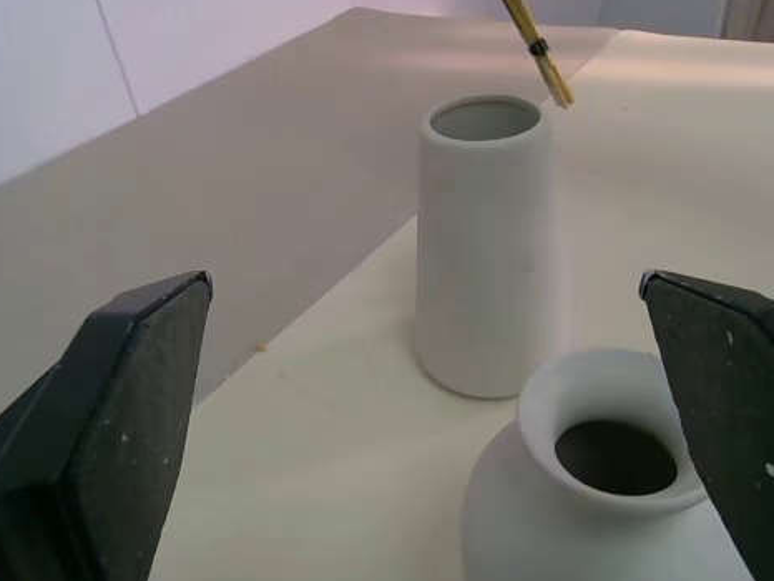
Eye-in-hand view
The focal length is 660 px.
I need the width of the tall vase at pixel (484, 246).
about 2.4in
What size is the tall vase at pixel (484, 246) along its longest edge?
about 5.7in
camera to the short vase at pixel (610, 512) distance pls
about 5.4in
how far between the short vase at pixel (610, 512) and the tall vase at pixel (484, 246)
about 6.1in
Please tell me the depth of the tall vase at pixel (484, 246) as seen from the camera.
about 11.0in
